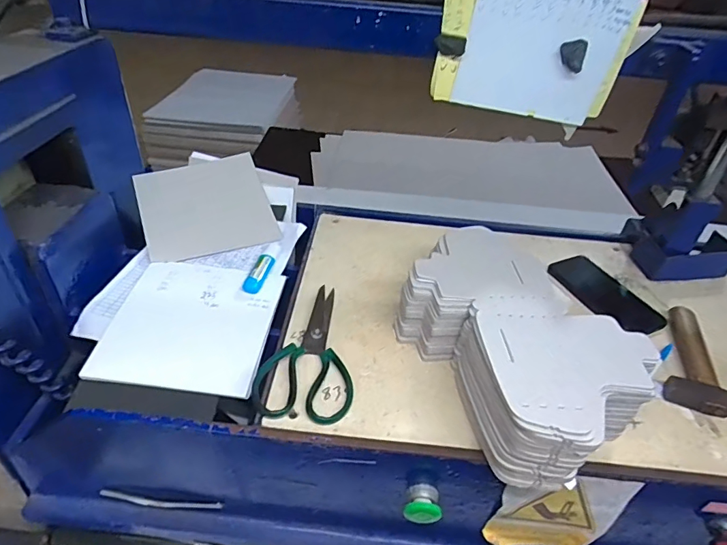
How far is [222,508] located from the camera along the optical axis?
570mm

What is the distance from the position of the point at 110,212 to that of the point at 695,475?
0.763 meters

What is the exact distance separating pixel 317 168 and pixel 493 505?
1.649 m

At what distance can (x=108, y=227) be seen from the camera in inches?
25.93

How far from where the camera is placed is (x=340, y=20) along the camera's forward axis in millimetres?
595

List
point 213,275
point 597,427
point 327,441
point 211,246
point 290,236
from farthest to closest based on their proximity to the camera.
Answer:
point 211,246
point 290,236
point 213,275
point 327,441
point 597,427

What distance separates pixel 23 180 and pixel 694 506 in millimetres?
919

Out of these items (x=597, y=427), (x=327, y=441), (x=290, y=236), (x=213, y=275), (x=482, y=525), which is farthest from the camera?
(x=290, y=236)

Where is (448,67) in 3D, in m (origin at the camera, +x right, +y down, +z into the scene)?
(0.111, -0.266, 0.613)

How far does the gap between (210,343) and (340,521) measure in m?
0.269

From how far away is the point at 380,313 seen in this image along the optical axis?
0.619m

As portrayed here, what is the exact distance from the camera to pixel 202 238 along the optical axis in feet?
2.785

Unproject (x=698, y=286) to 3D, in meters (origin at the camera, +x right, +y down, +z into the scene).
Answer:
(0.502, 0.021, 0.707)

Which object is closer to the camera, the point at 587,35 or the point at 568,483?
the point at 568,483

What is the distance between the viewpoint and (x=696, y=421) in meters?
0.522

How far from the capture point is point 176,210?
826mm

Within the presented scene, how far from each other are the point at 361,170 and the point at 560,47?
58.12 inches

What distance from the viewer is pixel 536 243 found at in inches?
31.04

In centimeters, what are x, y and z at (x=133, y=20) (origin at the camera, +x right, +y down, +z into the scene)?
(-30.7, -33.5, 62.8)

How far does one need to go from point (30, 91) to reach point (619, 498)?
78.6 cm

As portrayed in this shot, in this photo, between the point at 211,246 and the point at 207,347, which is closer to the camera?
the point at 207,347

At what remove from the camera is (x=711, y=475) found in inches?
18.26
